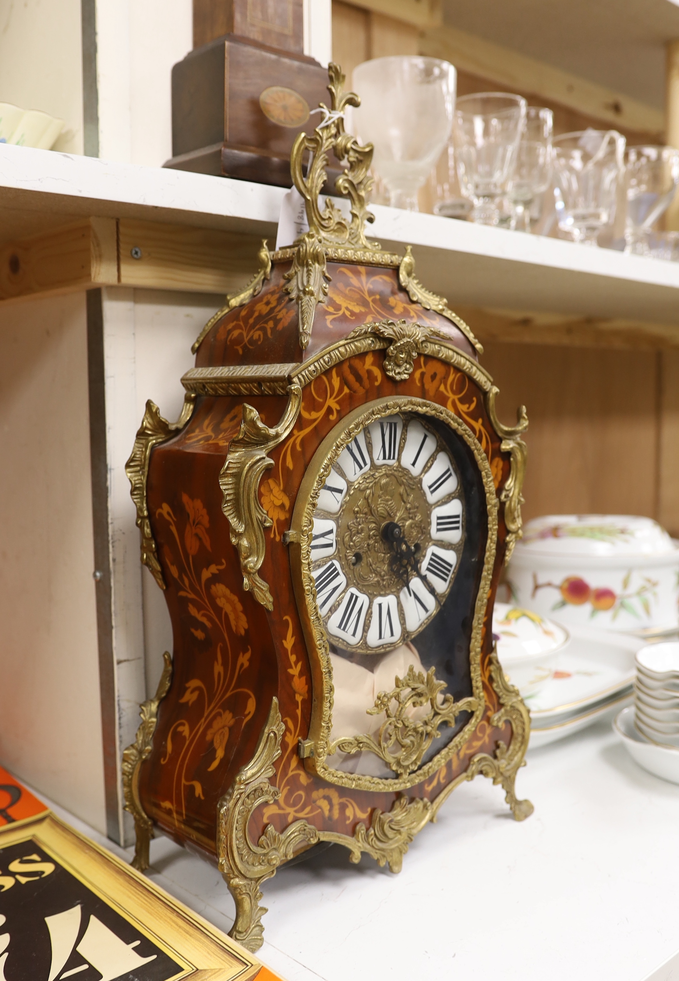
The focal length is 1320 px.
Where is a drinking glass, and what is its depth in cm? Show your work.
Location: (404, 120)
Edges: (404, 55), (404, 206)
Span in pixels = 206 - 55 = 151 px
Real span: about 11.5 cm
Depth = focal length * real span / span in pixels = 1320 * 11.5 / 151 = 100.5 cm
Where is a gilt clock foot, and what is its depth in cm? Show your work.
Location: (246, 912)
Edges: (243, 879), (252, 953)
Span in pixels = sqrt((252 - 243)^2 + (953 - 879)^2) = 75 px
Real span: about 4.4 cm
Depth = focal length * real span / span in pixels = 1320 * 4.4 / 75 = 77.4 cm
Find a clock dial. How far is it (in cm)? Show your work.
Location: (387, 535)
Edges: (365, 652), (408, 415)
Span in pixels = sqrt((408 - 365)^2 + (652 - 415)^2) = 241 px
Real span: about 15.7 cm
Depth = focal length * real span / span in pixels = 1320 * 15.7 / 241 = 86.0 cm
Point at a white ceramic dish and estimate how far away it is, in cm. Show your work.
Location: (584, 686)
Edges: (530, 746), (630, 637)
Span in pixels = sqrt((630 - 530)^2 + (746 - 637)^2) = 148 px
Real span: about 12.6 cm
Depth = focal length * real span / span in pixels = 1320 * 12.6 / 148 = 112.4 cm
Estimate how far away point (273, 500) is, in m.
0.784
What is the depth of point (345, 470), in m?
0.827
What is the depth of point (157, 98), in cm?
88.7
